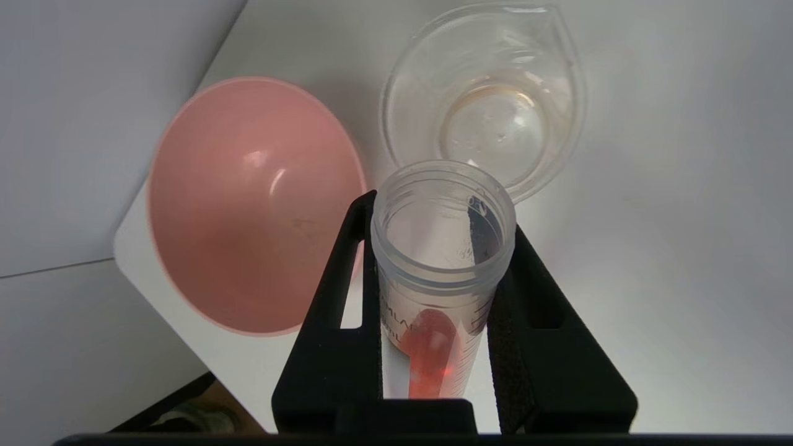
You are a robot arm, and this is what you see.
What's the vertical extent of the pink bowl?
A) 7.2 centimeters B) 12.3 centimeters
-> A
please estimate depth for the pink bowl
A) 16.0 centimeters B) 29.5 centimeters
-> B
